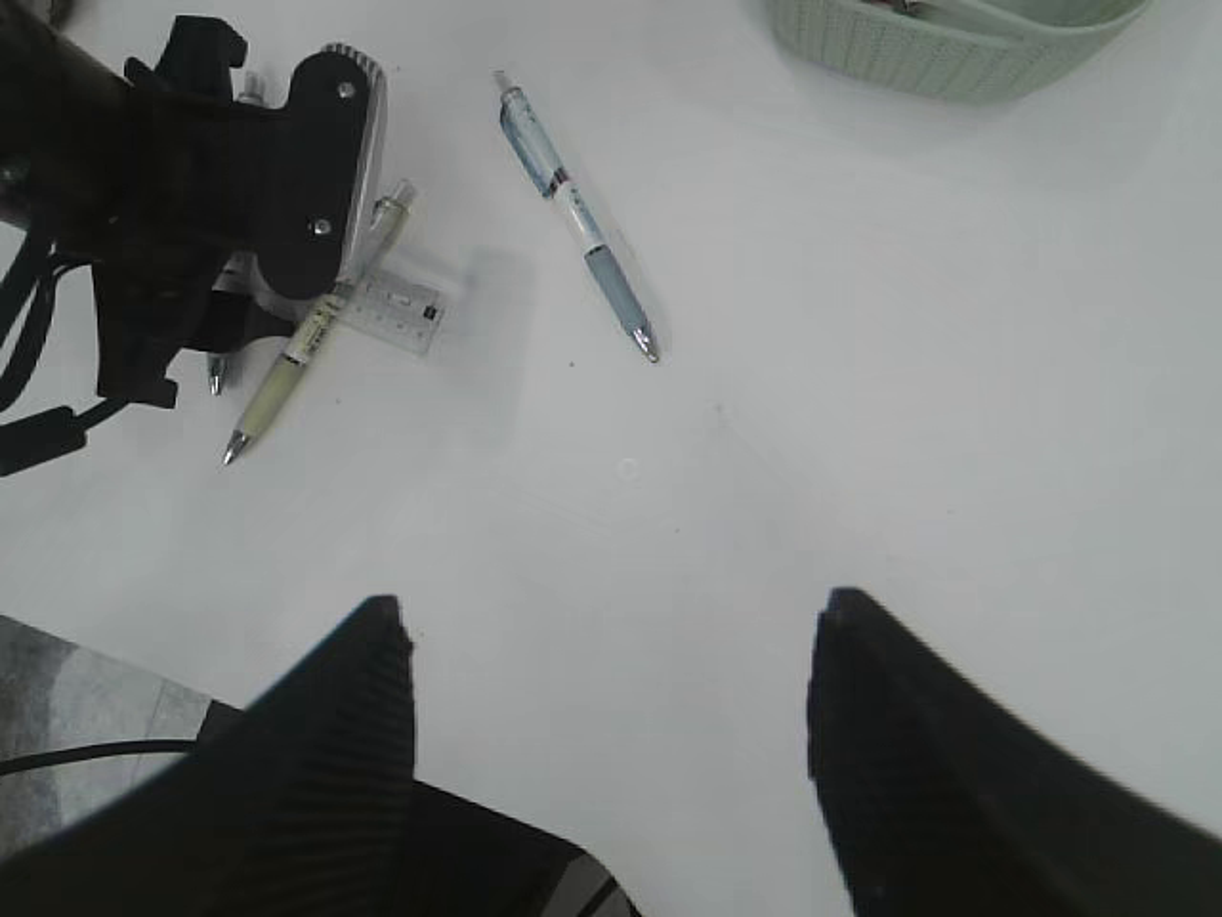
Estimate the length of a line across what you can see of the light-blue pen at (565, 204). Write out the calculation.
Real size ≈ 15.1 cm
Edges: (494, 79), (655, 361)
Size in the image = √((655 − 494)² + (361 − 79)²) = 325 px
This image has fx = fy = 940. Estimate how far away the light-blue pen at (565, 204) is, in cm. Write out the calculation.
Distance from the camera = focal length × real size / size in the image = 940 × 15.1 / 325 = 43.7 cm
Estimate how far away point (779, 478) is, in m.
0.401
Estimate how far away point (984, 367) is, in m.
0.397
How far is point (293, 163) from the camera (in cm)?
26.5
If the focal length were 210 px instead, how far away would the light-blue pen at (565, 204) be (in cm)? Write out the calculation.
Distance from the camera = focal length × real size / size in the image = 210 × 15.1 / 325 = 9.8 cm
